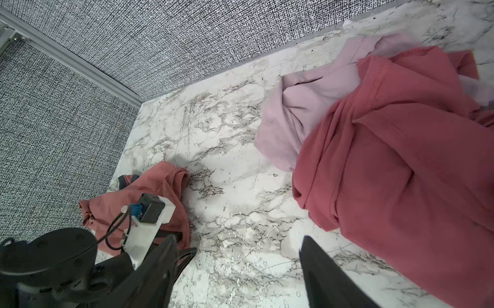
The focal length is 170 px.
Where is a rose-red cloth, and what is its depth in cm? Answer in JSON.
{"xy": [387, 173], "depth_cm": 17.3}
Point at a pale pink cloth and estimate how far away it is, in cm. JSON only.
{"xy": [301, 114], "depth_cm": 25.2}
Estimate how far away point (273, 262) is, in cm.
25.4
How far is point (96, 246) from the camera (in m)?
0.19
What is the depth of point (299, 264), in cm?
23.5
